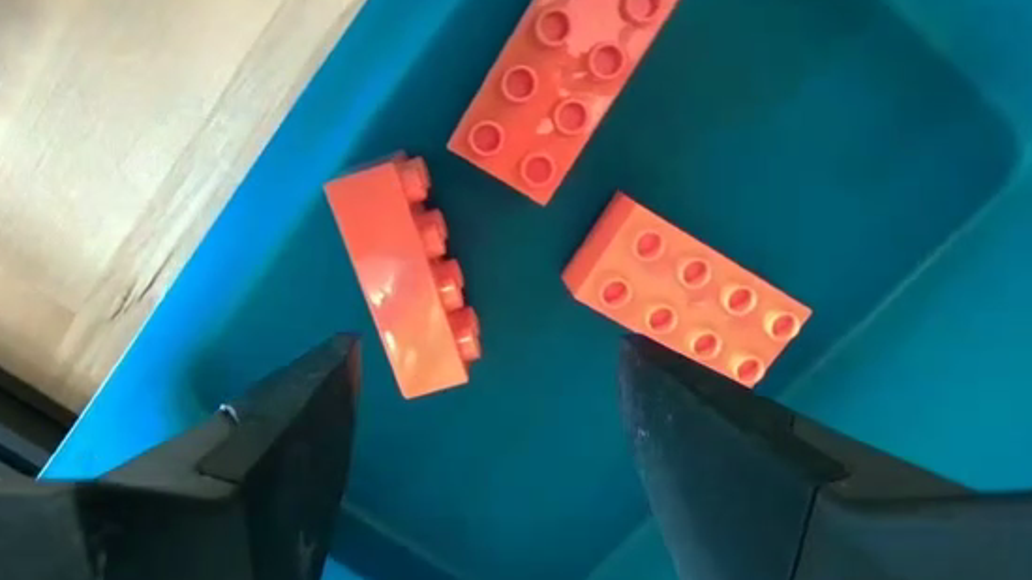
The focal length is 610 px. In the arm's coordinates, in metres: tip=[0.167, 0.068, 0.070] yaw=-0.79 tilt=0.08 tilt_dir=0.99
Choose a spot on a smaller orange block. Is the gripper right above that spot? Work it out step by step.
Smaller orange block: pixel (394, 231)
Going straight down, the gripper lands at: (480, 247)
Offset right in the image ~ -0.023 m
Offset up in the image ~ 0.012 m
Image right, in the arm's axes = (cos(yaw), sin(yaw)) = (cos(-0.79), sin(-0.79)) = (0.704, -0.710)
Image up, in the arm's axes = (-sin(yaw), cos(yaw)) = (0.710, 0.704)
Move = offset right * image right + offset up * image up = -0.023 * (0.704, -0.710) + 0.012 * (0.710, 0.704) = (-0.008, 0.025) m
Goal = tip + move = (0.167, 0.068) + (-0.008, 0.025) = (0.159, 0.093) m
Length of the move = sqrt((-0.008)**2 + 0.025**2) = 0.026 m
Lined up (within 0.02 m)? 0.026 >= 0.02, so no
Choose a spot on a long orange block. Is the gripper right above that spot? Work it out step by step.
Long orange block: pixel (603, 2)
Going straight down, the gripper lands at: (480, 247)
Offset right in the image ~ 0.029 m
Offset up in the image ~ 0.069 m
Image right, in the arm's axes = (cos(yaw), sin(yaw)) = (cos(-0.79), sin(-0.79)) = (0.704, -0.710)
Image up, in the arm's axes = (-sin(yaw), cos(yaw)) = (0.710, 0.704)
Move = offset right * image right + offset up * image up = 0.029 * (0.704, -0.710) + 0.069 * (0.710, 0.704) = (0.069, 0.028) m
Goal = tip + move = (0.167, 0.068) + (0.069, 0.028) = (0.236, 0.096) m
Length of the move = sqrt(0.069**2 + 0.028**2) = 0.074 m
Lined up (within 0.02 m)? 0.074 >= 0.02, so no
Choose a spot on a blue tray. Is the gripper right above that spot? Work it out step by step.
Blue tray: pixel (817, 130)
Going straight down, the gripper lands at: (480, 247)
Offset right in the image ~ 0.101 m
Offset up in the image ~ 0.037 m
Image right, in the arm's axes = (cos(yaw), sin(yaw)) = (cos(-0.79), sin(-0.79)) = (0.704, -0.710)
Image up, in the arm's axes = (-sin(yaw), cos(yaw)) = (0.710, 0.704)
Move = offset right * image right + offset up * image up = 0.101 * (0.704, -0.710) + 0.037 * (0.710, 0.704) = (0.097, -0.046) m
Goal = tip + move = (0.167, 0.068) + (0.097, -0.046) = (0.264, 0.022) m
Length of the move = sqrt(0.097**2 + (-0.046)**2) = 0.107 m
Lined up (within 0.02 m)? 0.107 >= 0.02, so no
